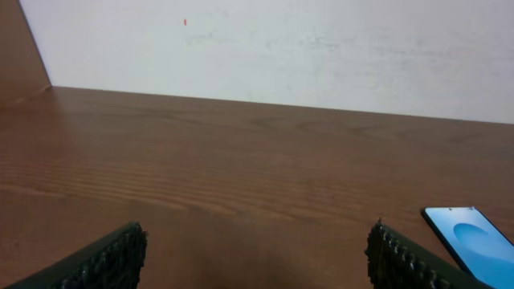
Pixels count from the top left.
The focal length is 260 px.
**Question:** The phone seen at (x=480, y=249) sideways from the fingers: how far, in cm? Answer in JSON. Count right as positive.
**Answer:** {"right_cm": 24.5}

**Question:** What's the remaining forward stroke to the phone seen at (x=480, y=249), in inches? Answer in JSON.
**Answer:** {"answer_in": 5.3}

